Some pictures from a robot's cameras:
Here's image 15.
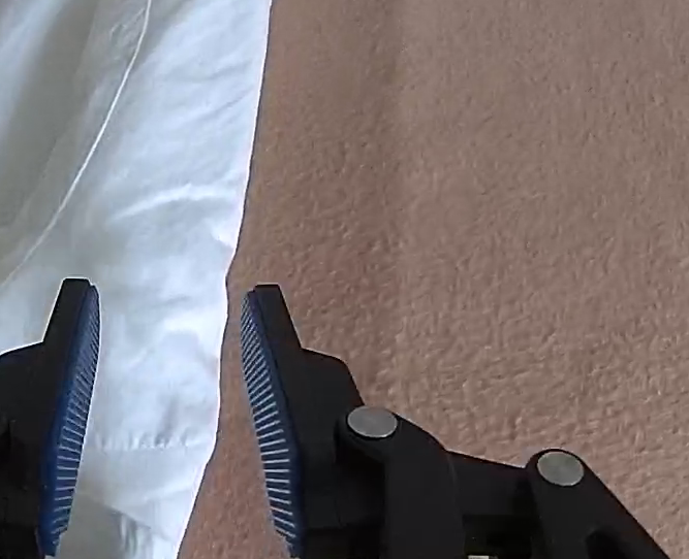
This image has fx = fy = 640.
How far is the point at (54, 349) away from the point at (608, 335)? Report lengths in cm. around 14.7 centimetres
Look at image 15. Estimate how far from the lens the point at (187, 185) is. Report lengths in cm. around 17.3 centimetres
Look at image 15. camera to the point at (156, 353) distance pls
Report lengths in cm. around 15.4 centimetres
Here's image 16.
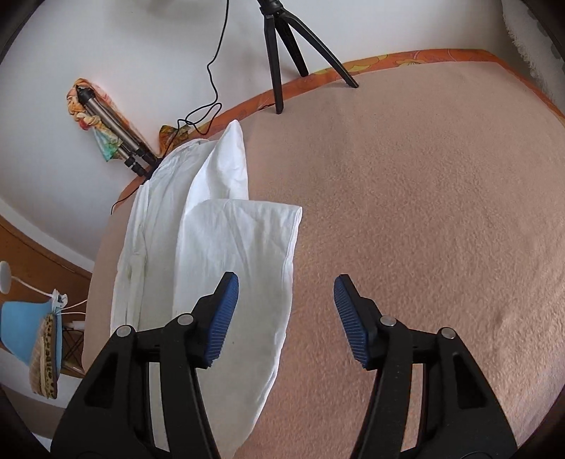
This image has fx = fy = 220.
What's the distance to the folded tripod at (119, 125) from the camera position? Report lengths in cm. around 35.1 centimetres
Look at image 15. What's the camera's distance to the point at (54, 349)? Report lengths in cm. around 9.3 centimetres
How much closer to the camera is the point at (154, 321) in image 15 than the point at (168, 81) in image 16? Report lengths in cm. 17.5 centimetres
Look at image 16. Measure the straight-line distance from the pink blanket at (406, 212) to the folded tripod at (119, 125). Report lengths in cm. around 55.5 centimetres
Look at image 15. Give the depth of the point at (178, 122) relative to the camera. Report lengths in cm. around 18.1 centimetres
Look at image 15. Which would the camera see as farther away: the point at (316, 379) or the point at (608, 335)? the point at (608, 335)
